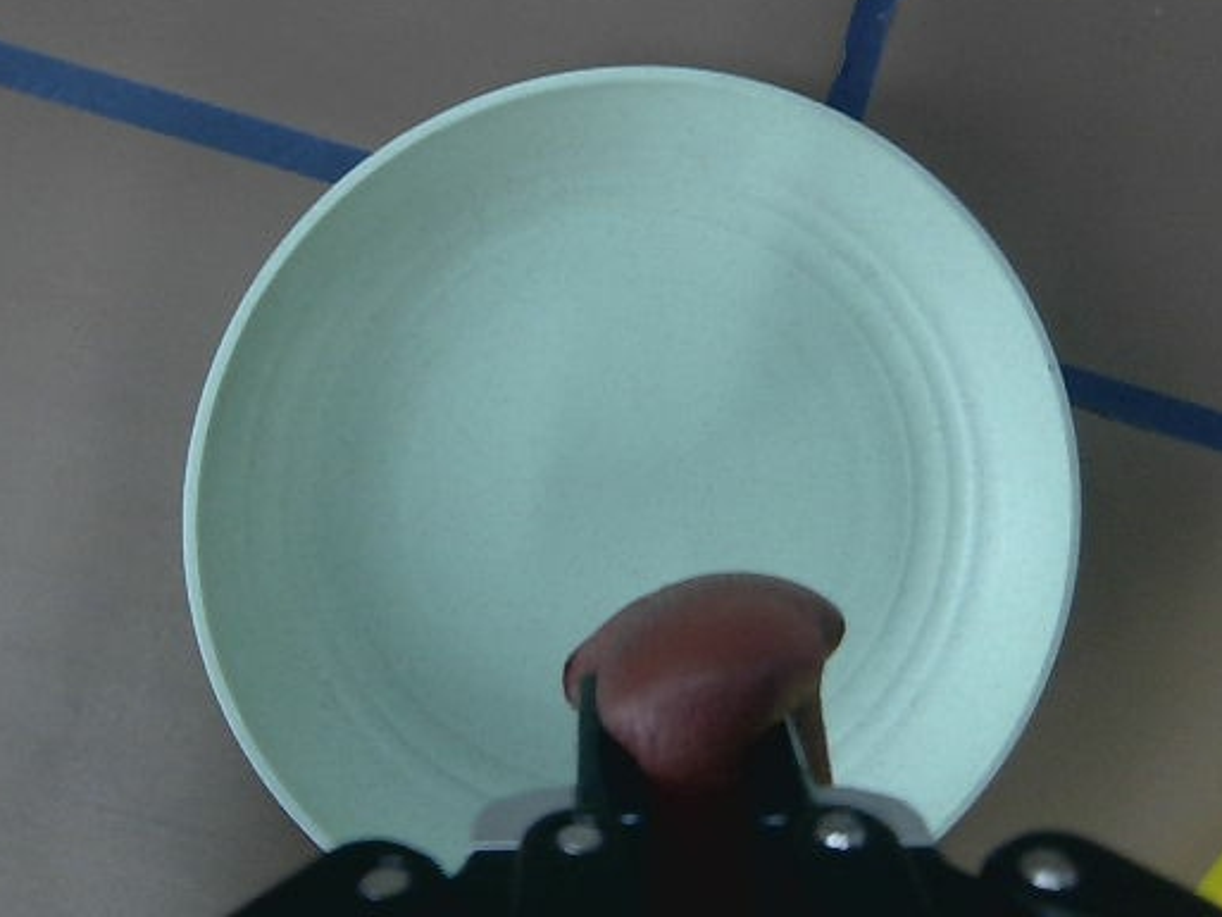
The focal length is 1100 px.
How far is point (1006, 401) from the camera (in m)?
0.255
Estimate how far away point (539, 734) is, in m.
0.261
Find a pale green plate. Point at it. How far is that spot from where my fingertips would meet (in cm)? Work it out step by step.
Where the fingertips would meet: at (675, 744), depth ≈ 16.0 cm
Pale green plate: at (627, 332), depth ≈ 26.1 cm
Ahead = object depth - fingertip depth = 26.1 - 16.0 = 10.1 cm
Right of the fingertips ≈ -0.4 cm
Down from the fingertips ≈ -6.1 cm
Total distance = √(ahead² + right² + down²) = √(10.1² + (-0.4)² + (-6.1)²) = 11.8 cm
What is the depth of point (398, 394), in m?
0.254
